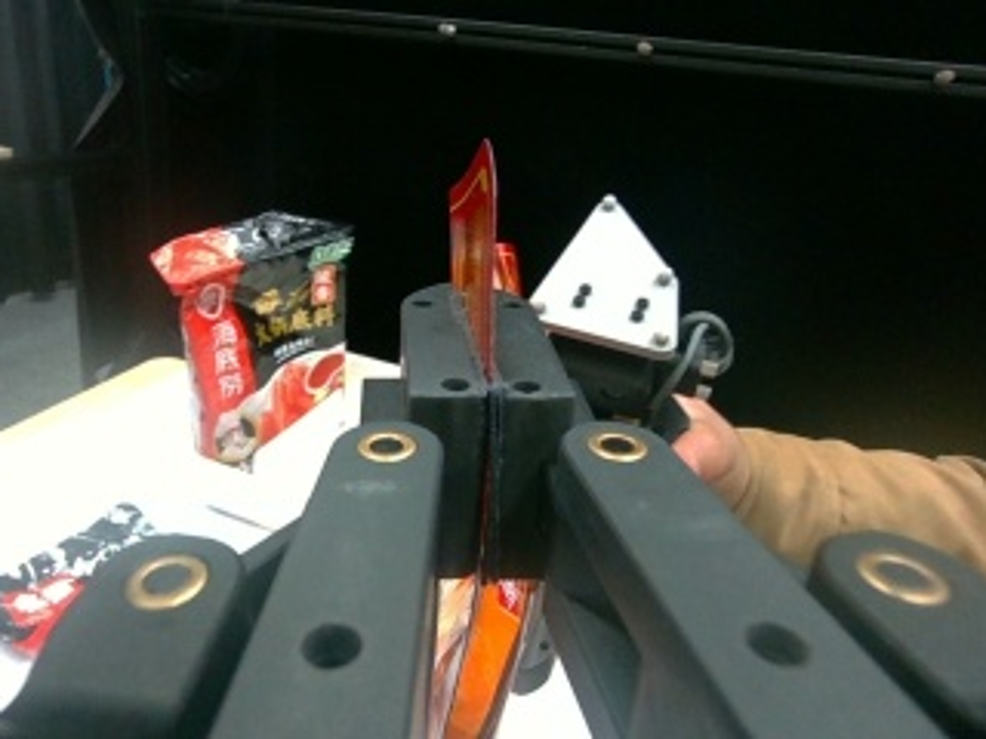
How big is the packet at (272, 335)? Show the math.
Physical span ≈ 15.5 cm
Endpoints: (245, 221), (292, 418)
Span in pixels = √((292 - 245)² + (418 - 221)²) = 203 px
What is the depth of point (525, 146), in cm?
111.2
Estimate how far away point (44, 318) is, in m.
2.345
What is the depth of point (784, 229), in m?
0.977
